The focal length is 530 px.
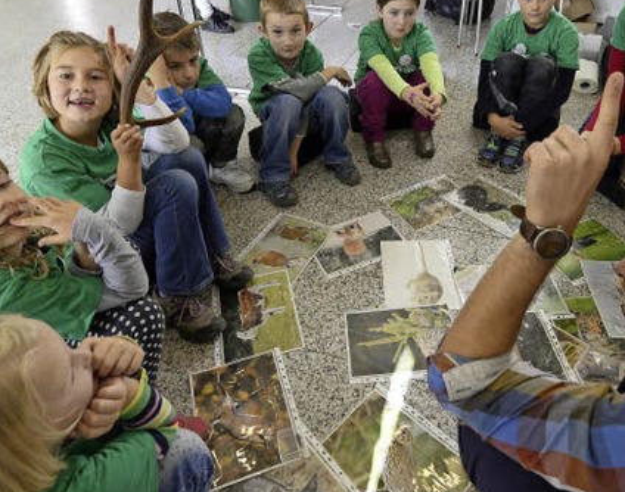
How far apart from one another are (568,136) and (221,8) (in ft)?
12.4

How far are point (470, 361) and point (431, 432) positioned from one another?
63 cm

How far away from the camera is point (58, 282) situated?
3.77 feet

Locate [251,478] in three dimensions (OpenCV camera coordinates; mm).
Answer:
(-130, 513, 1217)

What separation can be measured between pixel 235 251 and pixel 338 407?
72 cm

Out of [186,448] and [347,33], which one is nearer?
[186,448]

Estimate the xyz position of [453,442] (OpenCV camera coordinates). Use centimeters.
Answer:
(33, 46, 123)

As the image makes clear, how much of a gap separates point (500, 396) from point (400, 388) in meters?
0.69

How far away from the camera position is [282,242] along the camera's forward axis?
1871mm

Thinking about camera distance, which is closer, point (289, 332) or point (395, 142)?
point (289, 332)

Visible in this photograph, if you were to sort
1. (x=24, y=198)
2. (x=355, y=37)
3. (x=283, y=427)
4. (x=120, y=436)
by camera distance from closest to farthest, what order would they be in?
(x=120, y=436)
(x=24, y=198)
(x=283, y=427)
(x=355, y=37)

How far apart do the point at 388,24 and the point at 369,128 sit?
0.45 metres

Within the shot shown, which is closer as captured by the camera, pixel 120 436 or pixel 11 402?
pixel 11 402

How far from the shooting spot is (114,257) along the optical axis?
117cm

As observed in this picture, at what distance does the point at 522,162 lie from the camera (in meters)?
2.14

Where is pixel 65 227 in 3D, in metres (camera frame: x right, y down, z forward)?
(-0.49, -0.04, 1.11)

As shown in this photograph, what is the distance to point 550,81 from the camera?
6.80ft

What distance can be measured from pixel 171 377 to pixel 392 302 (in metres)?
0.65

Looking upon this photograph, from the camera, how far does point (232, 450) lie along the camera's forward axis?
1270 mm

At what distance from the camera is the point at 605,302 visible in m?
1.52

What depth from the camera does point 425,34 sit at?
225 centimetres

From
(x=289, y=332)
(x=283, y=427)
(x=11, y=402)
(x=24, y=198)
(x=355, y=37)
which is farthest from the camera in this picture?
(x=355, y=37)

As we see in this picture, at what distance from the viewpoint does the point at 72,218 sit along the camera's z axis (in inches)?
44.1
